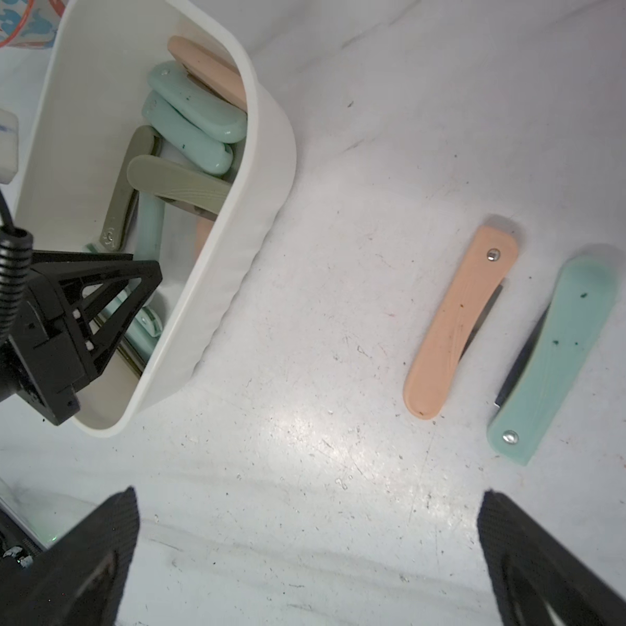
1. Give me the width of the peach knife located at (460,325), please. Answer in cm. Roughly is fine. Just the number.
2
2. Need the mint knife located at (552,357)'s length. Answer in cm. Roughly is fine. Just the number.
10
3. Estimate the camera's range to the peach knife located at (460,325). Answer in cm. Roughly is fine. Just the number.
18
